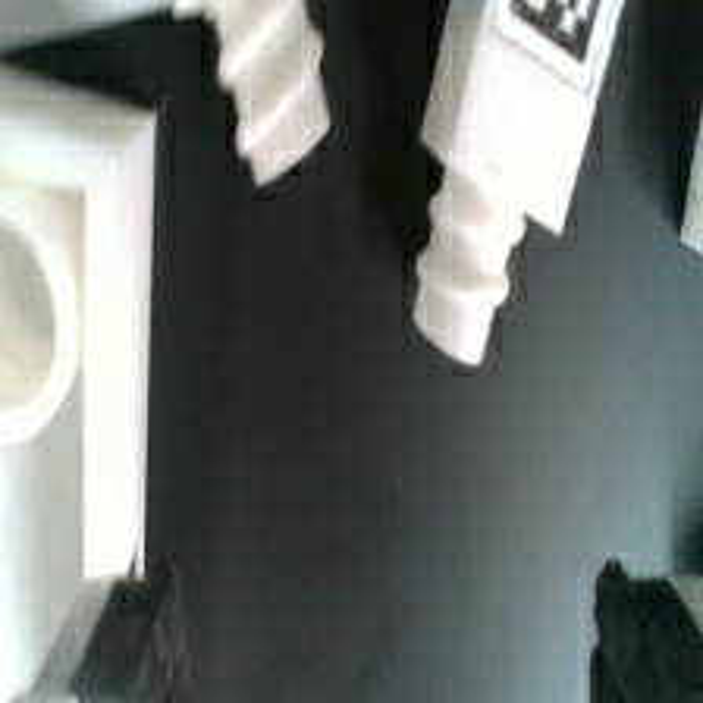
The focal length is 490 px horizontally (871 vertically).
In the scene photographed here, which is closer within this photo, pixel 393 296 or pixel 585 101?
pixel 585 101

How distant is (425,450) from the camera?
0.164 m

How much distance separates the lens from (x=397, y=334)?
0.155m

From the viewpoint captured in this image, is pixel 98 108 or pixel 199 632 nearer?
pixel 98 108

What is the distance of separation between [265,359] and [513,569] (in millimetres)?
97

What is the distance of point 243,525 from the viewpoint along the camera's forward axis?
0.162 metres

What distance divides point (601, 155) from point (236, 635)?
14.6 centimetres

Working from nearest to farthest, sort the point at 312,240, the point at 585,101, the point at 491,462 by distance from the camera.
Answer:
the point at 585,101, the point at 312,240, the point at 491,462

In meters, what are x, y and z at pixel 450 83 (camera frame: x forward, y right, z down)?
(0.121, 0.023, -0.036)

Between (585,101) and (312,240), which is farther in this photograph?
(312,240)

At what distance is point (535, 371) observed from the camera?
6.39 inches

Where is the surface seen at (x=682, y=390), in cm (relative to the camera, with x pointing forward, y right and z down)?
(16.9, 11.1, 0.9)

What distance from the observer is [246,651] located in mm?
172

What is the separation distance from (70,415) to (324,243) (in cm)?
8.0

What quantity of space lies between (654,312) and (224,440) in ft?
0.463

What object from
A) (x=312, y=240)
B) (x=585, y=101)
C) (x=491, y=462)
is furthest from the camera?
(x=491, y=462)

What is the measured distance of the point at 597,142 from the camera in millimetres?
150

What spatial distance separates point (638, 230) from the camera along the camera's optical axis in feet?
0.514

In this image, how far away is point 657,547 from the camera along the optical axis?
18.1 cm

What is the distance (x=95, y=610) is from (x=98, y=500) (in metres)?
0.058

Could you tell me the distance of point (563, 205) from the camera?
121 millimetres

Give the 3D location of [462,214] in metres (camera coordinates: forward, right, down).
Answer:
(0.123, 0.026, -0.018)

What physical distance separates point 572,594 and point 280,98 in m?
0.143
